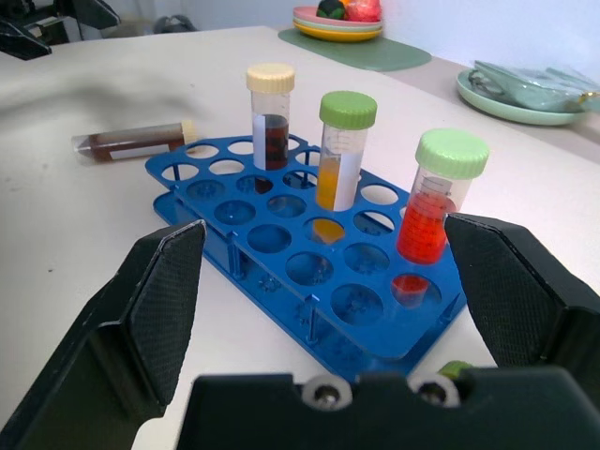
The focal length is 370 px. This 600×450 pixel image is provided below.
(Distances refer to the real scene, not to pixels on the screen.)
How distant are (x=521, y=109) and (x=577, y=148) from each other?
8.2 centimetres

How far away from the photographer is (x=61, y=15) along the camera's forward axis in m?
0.33

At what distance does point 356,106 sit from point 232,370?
17.0 cm

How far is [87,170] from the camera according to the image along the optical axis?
1.178ft

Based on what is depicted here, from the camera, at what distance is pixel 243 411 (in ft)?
0.15

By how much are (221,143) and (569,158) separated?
401 mm

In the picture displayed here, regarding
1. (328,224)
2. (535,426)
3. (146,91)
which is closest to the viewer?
(535,426)

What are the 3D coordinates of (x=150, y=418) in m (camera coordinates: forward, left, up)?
(0.071, 0.028, -0.037)

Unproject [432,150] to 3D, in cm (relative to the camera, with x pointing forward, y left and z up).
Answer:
(18.5, -6.8, 3.8)

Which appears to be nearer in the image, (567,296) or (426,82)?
(567,296)

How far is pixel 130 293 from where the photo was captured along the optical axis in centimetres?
6.4

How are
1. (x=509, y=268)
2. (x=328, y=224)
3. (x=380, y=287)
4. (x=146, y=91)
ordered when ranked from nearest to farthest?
(x=509, y=268), (x=380, y=287), (x=328, y=224), (x=146, y=91)

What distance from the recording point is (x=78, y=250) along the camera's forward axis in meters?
0.28

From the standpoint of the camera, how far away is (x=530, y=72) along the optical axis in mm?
552

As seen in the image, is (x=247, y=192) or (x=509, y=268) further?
(x=247, y=192)

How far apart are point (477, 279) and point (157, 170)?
255 millimetres

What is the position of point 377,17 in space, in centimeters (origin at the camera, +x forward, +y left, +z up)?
(76.0, -16.5, 43.5)

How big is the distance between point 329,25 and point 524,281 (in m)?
0.76

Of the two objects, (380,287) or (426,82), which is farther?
(426,82)

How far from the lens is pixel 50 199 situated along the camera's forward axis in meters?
0.32

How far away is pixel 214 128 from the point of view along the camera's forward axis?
43.8 centimetres

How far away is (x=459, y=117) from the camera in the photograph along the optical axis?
20.01 inches

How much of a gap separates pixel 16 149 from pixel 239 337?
13.29 inches
